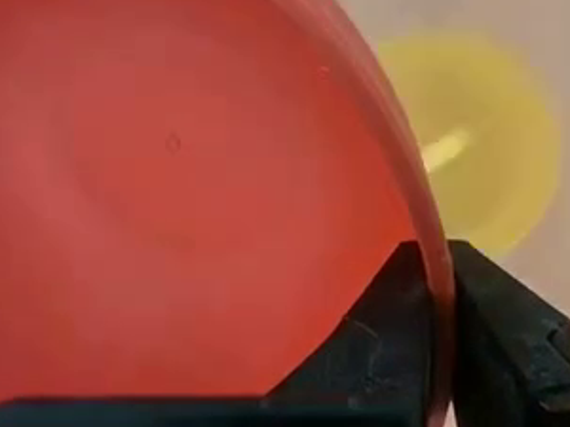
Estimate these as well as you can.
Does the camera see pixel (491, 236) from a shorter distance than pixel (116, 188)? No
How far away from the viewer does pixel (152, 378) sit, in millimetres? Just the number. 158
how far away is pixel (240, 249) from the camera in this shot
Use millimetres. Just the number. 149
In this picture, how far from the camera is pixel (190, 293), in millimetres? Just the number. 157
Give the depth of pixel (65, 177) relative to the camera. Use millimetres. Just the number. 154
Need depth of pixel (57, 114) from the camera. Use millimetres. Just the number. 146
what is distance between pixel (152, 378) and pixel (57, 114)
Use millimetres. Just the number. 66
